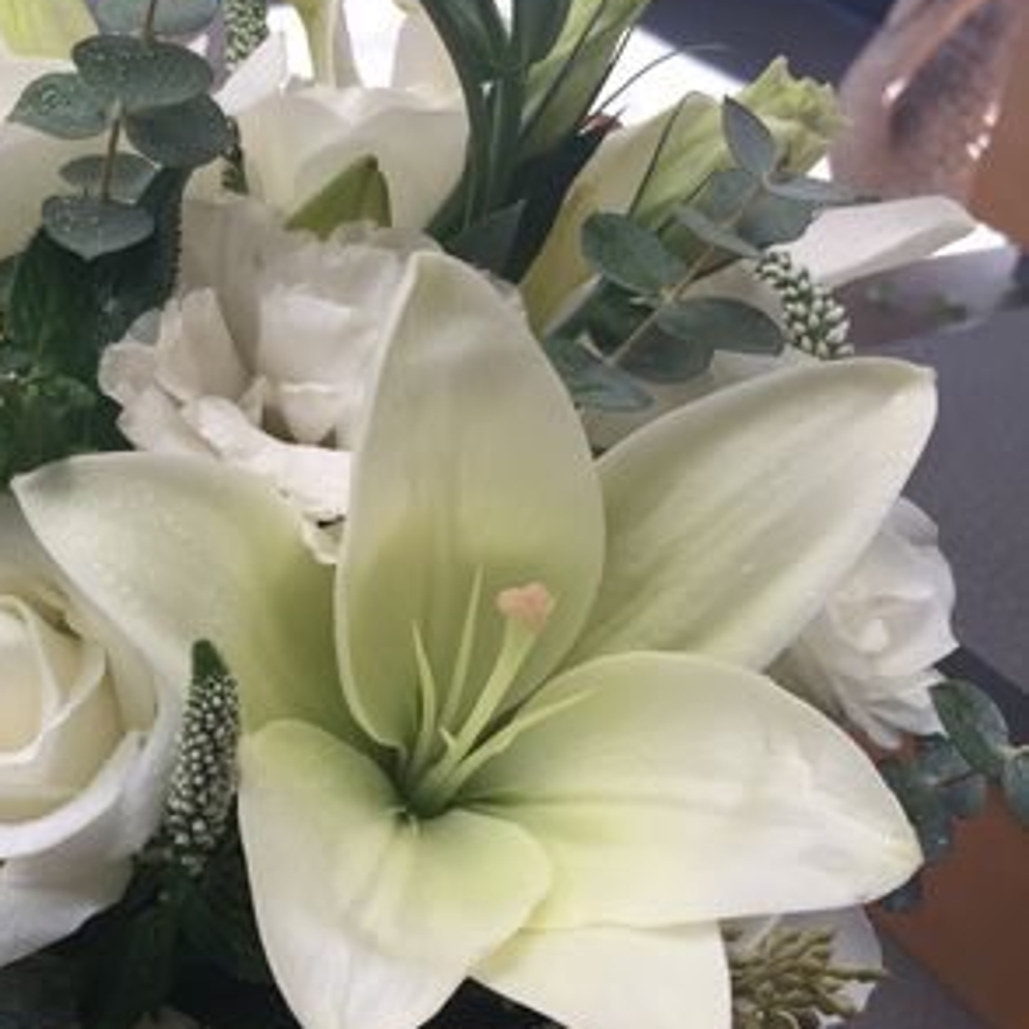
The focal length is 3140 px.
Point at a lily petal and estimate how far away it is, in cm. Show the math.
Position in the image: (460, 505)
Endpoints: (404, 747), (484, 278)
Span in the image = √((484 - 404)² + (747 - 278)²) = 476 px
True span ≈ 8.3 cm
Depth = focal length · true span / span in the image = 3140 · 8.3 / 476 = 54.8 cm
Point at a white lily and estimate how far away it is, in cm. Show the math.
Position in the image: (523, 684)
Endpoints: (33, 523), (894, 803)
Span in the image = √((894 - 33)² + (803 - 523)²) = 905 px
True span ≈ 15.7 cm
Depth = focal length · true span / span in the image = 3140 · 15.7 / 905 = 54.5 cm
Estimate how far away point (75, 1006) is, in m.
0.569
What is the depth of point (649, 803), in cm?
54.7
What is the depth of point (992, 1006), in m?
0.932
